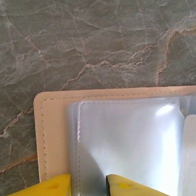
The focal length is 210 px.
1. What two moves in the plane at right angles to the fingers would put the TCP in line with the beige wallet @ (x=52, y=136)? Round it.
2 cm left and 2 cm up to line up with the beige wallet @ (x=52, y=136).
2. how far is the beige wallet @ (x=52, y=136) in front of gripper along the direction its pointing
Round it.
It's 1 cm.
